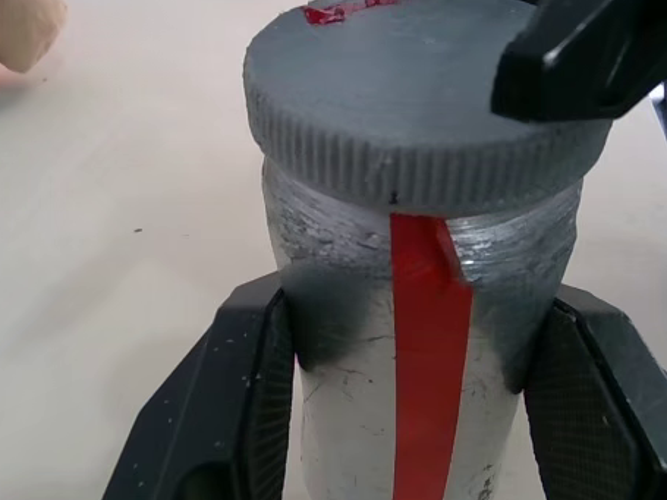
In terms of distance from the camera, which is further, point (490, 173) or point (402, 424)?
point (402, 424)

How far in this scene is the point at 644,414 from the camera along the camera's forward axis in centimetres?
6.0

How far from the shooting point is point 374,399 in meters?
0.082

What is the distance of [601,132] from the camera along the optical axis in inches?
2.61

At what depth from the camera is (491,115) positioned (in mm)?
62

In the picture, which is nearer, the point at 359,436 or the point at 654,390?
the point at 654,390

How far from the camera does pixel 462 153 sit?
0.191 ft

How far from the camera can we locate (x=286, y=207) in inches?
2.90

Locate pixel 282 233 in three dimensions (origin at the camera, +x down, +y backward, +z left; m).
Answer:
(-0.002, -0.078, 0.007)

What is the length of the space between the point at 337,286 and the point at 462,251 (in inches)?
0.64

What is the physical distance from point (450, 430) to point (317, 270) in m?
0.033

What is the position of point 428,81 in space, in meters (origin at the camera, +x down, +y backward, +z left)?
(-0.020, -0.069, -0.012)

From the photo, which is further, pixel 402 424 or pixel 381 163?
pixel 402 424

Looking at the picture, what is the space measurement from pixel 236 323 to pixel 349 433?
0.027 m

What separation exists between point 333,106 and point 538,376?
0.052 meters

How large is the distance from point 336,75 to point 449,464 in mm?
61

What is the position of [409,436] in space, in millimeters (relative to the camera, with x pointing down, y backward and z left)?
(28, -85, -11)

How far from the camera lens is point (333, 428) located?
9.2 cm

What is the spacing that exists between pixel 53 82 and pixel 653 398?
0.464 meters

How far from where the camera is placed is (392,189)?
0.202 ft

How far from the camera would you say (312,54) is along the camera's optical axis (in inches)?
2.98
